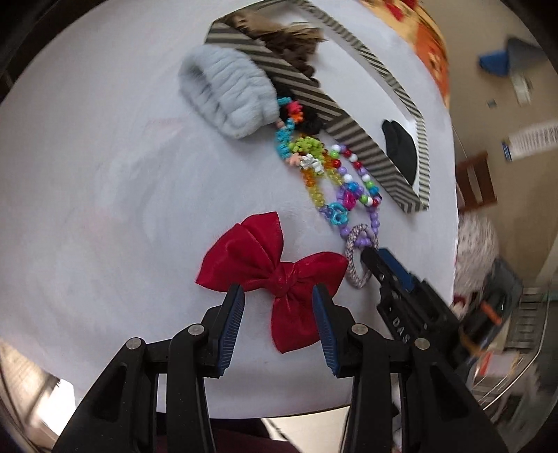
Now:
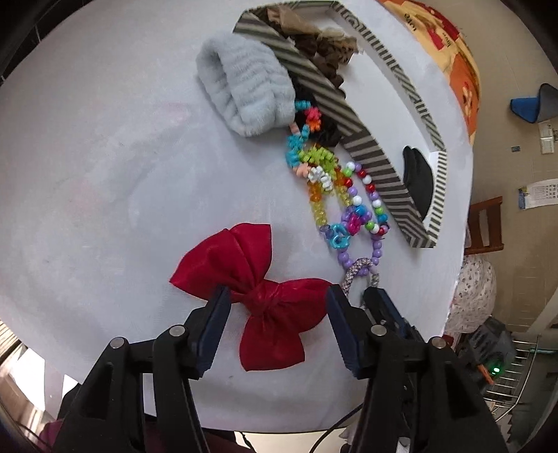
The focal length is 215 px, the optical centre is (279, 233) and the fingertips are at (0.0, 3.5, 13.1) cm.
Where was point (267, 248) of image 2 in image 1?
[278, 233]
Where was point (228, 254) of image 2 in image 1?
[245, 245]
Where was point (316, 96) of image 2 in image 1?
[293, 89]
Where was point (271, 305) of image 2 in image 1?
[291, 284]
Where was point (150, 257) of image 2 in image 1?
[174, 264]
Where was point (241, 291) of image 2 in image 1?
[263, 277]
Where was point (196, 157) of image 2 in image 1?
[197, 165]
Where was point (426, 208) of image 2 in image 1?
[413, 174]
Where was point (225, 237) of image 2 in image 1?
[239, 231]
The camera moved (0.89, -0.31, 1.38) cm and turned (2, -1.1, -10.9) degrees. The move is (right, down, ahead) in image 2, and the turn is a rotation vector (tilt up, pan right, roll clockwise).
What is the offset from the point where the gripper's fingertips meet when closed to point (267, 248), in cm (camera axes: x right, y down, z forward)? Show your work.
In image 1: (278, 233)
Lens distortion: small
With the camera's turn undone = (278, 233) rotated by (-2, 1.1, 10.9) degrees = (281, 241)
Parallax in x = 281 - 267 = 14 px
Pixels from centre = 281 - 279 = 2 px
Depth = (focal length · move right - pixels from centre · move ahead) / parallax = (215 · 0.89 - 2 · 1.38) / 14 = (191.35 - 2.76) / 14 = 188.59 / 14 = 13.5 cm
Right of the camera = (x - centre x) · depth / focal length = (267 - 279) · 13.5 / 215 = -0.8 cm
Down from the camera = (y - centre y) · depth / focal length = (248 - 233) · 13.5 / 215 = 0.9 cm
Offset = (right, down, depth) - fingertips = (-0.8, 0.9, 13.5) - (0.0, 3.5, 13.1) = (-0.8, -2.6, 0.4) cm
Between the fingers? no
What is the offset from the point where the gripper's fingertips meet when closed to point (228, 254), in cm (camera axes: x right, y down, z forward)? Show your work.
In image 1: (245, 245)
Lens distortion: small
With the camera's turn undone = (245, 245) rotated by (-2, 1.1, 10.9) degrees = (247, 246)
Parallax in x = 247 - 228 = 19 px
Pixels from centre = 247 - 279 = -32 px
Depth = (focal length · move right - pixels from centre · move ahead) / parallax = (215 · 0.89 - (-32) · 1.38) / 19 = (191.35 - (-44.16)) / 19 = 235.51 / 19 = 12.4 cm
Right of the camera = (x - centre x) · depth / focal length = (228 - 279) · 12.4 / 215 = -2.9 cm
Down from the camera = (y - centre y) · depth / focal length = (254 - 233) · 12.4 / 215 = 1.2 cm
Offset = (right, down, depth) - fingertips = (-2.9, 1.2, 12.4) - (0.0, 3.5, 13.1) = (-2.9, -2.3, -0.7) cm
Between the fingers? no
